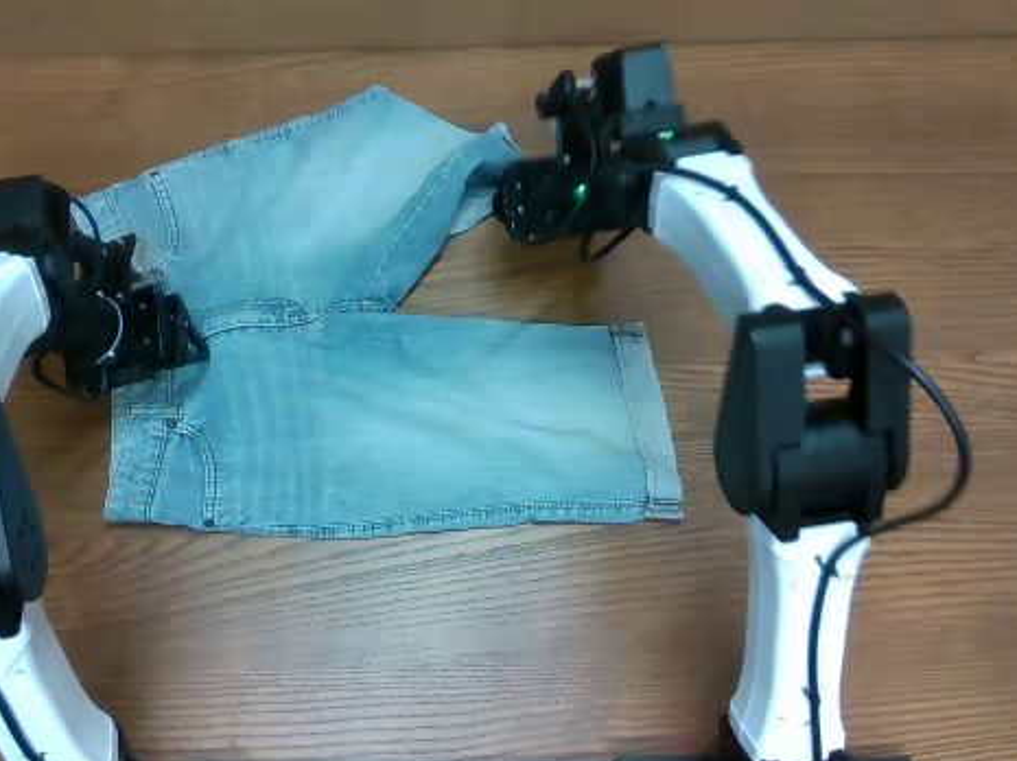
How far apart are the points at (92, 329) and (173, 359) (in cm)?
7.7
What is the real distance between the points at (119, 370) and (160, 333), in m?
0.049
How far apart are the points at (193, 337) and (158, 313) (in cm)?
7.3
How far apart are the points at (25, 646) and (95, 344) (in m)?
0.308
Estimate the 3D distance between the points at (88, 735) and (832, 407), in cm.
50.8
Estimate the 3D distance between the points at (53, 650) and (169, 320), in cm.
32.6
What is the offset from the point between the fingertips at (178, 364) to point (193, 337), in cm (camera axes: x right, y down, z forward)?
2.1, -2.3, -3.3
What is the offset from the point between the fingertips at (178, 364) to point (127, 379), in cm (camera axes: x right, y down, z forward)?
-2.7, 1.6, -7.9
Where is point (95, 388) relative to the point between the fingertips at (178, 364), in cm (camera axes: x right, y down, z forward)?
-6.2, 2.3, -5.6
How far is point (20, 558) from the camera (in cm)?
51.1
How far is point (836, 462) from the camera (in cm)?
55.8
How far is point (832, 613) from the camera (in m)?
0.609
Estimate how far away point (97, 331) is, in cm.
79.9
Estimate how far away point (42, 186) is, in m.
0.771
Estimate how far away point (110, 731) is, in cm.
68.9
